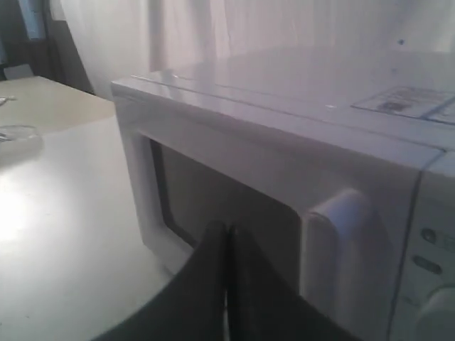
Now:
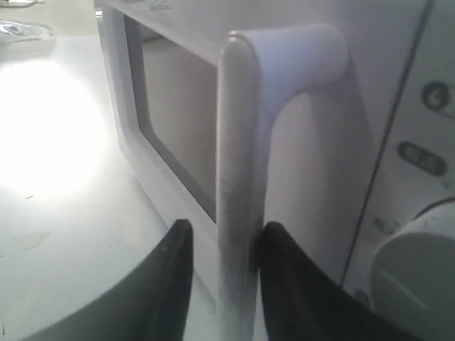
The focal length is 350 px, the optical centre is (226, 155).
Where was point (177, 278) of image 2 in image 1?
on the gripper
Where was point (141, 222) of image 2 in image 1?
hidden
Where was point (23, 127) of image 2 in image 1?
[46, 234]
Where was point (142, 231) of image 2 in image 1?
hidden
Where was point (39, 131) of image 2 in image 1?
[62, 235]
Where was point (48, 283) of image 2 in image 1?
out of view
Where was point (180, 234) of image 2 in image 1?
on the gripper
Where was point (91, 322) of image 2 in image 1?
on the gripper
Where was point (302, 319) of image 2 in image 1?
on the gripper
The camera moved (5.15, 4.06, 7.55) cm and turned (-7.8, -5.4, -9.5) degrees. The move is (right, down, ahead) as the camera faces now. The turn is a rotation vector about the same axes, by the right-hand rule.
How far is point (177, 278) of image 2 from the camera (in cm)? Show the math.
Match in image 1: it moves with the camera, so can't triangulate
Estimated depth: about 8.7 cm
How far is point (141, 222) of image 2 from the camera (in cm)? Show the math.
Match in image 1: hidden, so can't triangulate
Estimated depth: about 33.2 cm
